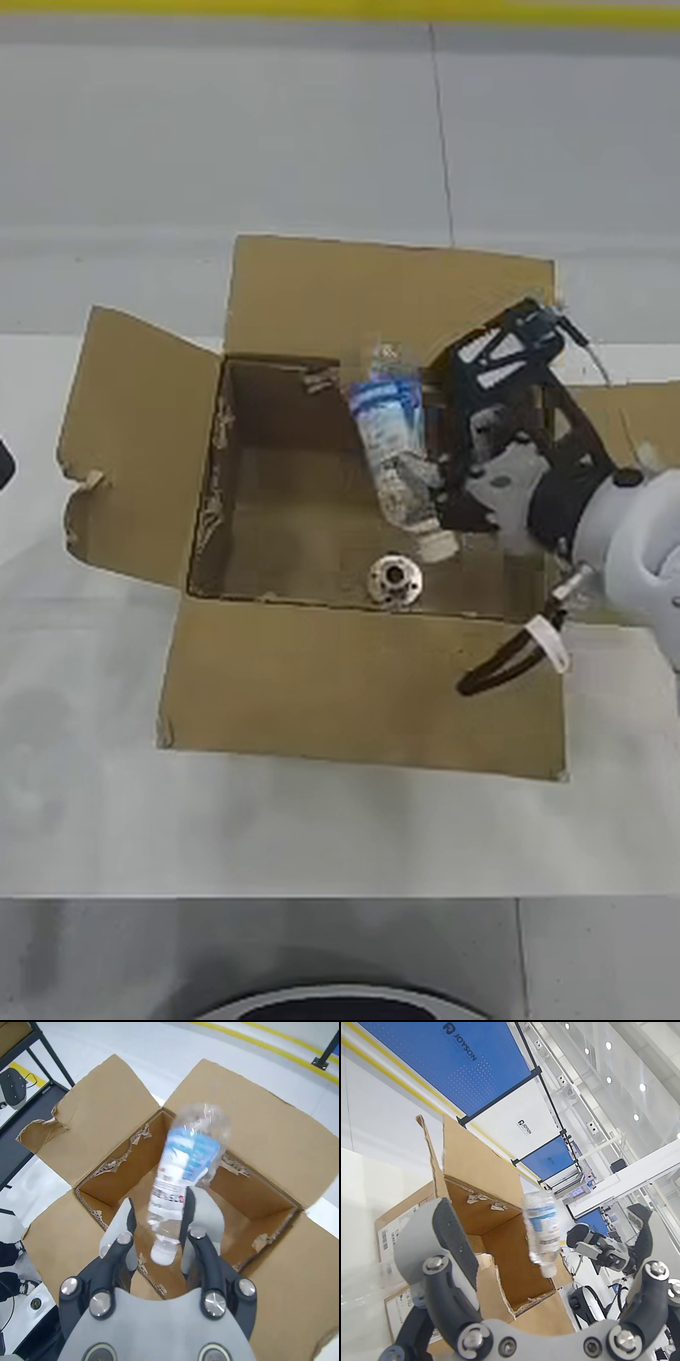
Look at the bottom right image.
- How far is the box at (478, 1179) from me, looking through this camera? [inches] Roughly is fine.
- About 17 inches.
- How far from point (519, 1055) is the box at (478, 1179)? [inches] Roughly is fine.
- About 88 inches.
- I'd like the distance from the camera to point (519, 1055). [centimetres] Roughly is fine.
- About 216 centimetres.
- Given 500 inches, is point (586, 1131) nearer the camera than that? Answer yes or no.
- Yes.
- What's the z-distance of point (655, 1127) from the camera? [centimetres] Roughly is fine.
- About 566 centimetres.
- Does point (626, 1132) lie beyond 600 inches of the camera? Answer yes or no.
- No.
